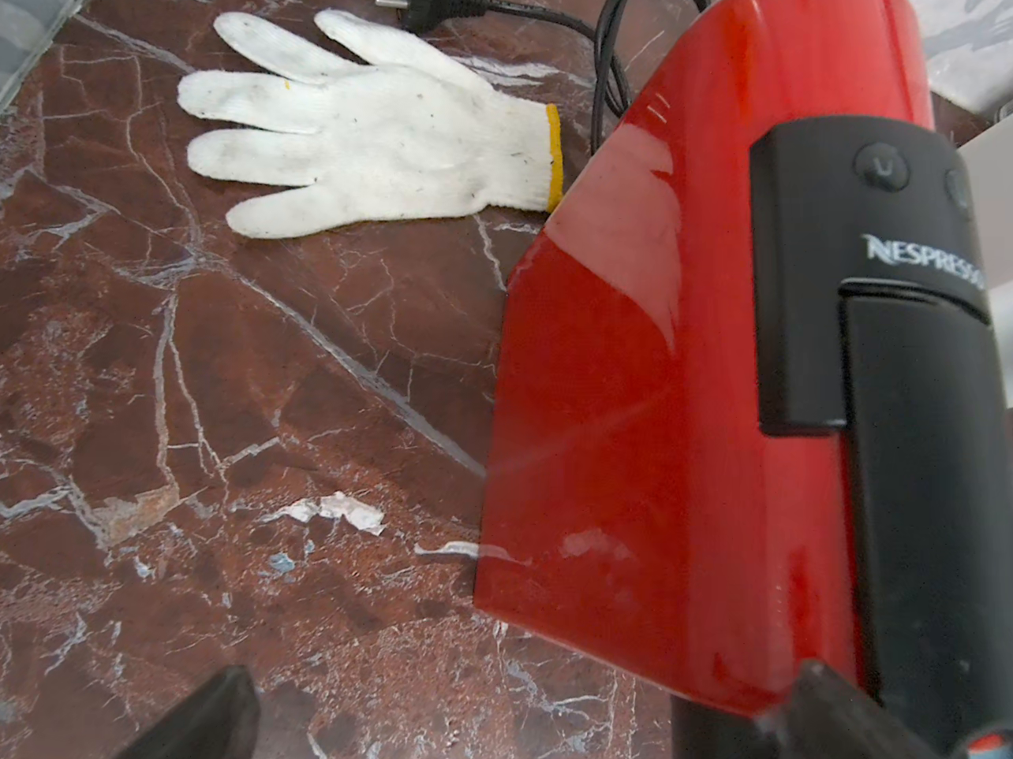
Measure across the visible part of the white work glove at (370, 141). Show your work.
Real size: about 11.9 cm
Endpoints: (362, 19), (376, 219)
Apparent size = sqrt((376 - 362)^2 + (219 - 19)^2) = 200 px
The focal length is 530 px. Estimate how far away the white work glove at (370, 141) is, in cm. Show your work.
Depth = focal length * real size / apparent size = 530 * 11.9 / 200 = 31.5 cm
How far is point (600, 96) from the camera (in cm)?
32.8
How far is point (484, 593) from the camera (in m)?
0.25
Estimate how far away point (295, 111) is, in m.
0.29
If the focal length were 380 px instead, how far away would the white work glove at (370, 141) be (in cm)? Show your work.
Depth = focal length * real size / apparent size = 380 * 11.9 / 200 = 22.6 cm
